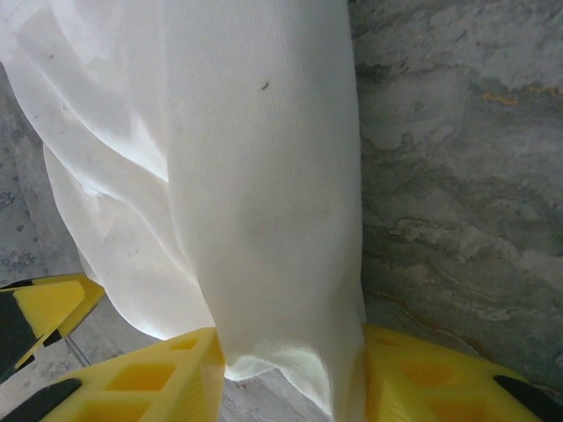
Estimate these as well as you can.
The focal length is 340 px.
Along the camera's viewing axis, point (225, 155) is 3.0 inches out.
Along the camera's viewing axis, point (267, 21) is 2.7 inches out.
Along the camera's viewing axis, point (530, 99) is 2.3 inches out.
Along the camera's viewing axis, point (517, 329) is 2.7 inches out.
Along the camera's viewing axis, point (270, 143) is 2.8 inches out.
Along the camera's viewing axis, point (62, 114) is 6.7 inches out.
